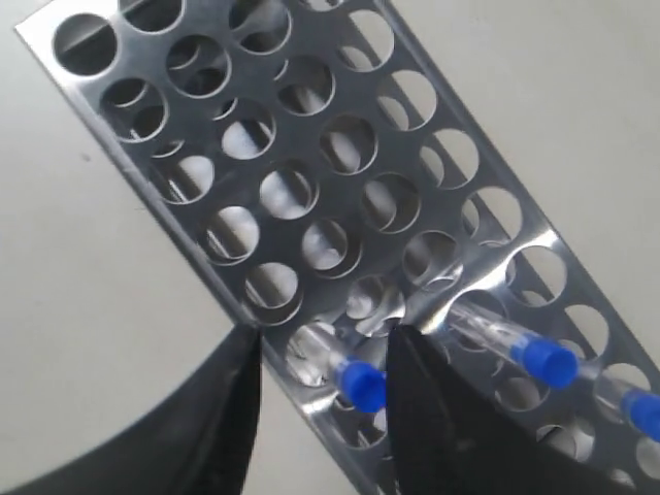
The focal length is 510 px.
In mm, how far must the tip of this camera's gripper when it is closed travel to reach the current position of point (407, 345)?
24

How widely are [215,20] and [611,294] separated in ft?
0.796

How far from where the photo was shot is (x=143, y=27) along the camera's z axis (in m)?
0.171

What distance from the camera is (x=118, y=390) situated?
246 millimetres

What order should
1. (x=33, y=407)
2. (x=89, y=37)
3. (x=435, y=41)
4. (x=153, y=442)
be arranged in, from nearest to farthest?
(x=153, y=442)
(x=89, y=37)
(x=33, y=407)
(x=435, y=41)

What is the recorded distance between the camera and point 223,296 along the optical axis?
0.168 meters

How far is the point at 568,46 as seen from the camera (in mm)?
280

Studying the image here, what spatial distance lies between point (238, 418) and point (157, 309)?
0.565ft

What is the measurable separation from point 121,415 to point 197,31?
0.596ft

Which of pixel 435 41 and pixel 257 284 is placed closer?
pixel 257 284

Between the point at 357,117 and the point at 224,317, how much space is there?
128 mm

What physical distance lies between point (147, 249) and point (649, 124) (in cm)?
27.6

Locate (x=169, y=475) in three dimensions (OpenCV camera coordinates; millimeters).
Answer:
(-19, 30, 62)

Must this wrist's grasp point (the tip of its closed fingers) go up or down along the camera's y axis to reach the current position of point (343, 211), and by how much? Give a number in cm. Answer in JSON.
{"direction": "up", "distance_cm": 3.7}

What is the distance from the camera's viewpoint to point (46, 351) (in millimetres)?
244

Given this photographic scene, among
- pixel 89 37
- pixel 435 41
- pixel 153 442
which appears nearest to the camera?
pixel 153 442

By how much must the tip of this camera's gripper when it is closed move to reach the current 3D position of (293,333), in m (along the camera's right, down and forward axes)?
(-0.011, 0.005, 0.052)

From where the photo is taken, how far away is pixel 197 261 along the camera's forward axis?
16.7 centimetres

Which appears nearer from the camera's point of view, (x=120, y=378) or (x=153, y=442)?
(x=153, y=442)

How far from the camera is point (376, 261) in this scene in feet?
0.583

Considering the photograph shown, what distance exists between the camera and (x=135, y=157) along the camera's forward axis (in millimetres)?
167

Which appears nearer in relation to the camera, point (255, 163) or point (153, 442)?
point (153, 442)

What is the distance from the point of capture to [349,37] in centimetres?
18.1

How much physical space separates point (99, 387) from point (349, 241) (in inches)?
6.01

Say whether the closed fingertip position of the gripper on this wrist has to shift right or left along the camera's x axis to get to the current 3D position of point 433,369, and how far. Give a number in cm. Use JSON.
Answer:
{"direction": "right", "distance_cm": 2.0}

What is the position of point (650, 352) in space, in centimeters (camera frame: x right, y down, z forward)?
(17.4, 6.9, 27.9)

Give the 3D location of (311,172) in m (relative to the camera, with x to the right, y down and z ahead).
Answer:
(-0.006, -0.019, 0.177)
